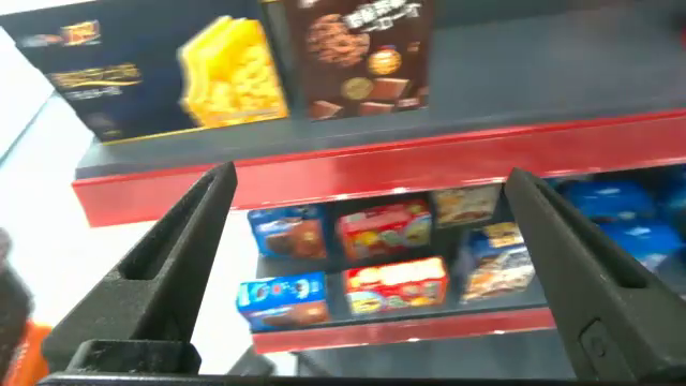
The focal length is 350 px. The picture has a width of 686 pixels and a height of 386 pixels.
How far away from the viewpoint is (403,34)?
8.70 inches

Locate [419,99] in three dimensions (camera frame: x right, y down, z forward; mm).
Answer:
(57, -73, 261)

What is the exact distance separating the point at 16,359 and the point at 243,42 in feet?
1.152

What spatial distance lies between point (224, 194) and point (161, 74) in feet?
0.587

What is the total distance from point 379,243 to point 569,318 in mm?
533

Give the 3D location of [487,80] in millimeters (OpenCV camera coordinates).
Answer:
(115, -93, 280)

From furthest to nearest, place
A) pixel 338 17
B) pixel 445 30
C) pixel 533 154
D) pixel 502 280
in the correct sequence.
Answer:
pixel 502 280 → pixel 445 30 → pixel 533 154 → pixel 338 17

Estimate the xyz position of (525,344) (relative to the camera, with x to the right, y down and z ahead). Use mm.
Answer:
(429, 347, 821)

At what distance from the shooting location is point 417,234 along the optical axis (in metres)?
0.617

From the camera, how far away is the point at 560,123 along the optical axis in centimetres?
25.0

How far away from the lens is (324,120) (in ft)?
0.890

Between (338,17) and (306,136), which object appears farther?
(306,136)

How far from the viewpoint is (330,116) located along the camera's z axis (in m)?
0.269

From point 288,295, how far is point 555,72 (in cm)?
43.6

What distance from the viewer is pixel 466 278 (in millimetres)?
518

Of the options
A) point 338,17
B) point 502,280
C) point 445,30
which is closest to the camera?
point 338,17

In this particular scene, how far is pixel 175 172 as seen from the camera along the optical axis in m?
0.269

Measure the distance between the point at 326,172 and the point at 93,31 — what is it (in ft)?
0.577

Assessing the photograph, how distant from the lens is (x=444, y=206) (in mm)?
619

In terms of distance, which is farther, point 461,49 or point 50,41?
point 461,49

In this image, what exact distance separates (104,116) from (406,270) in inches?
16.55

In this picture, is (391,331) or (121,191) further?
(391,331)

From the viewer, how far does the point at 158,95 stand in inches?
10.18
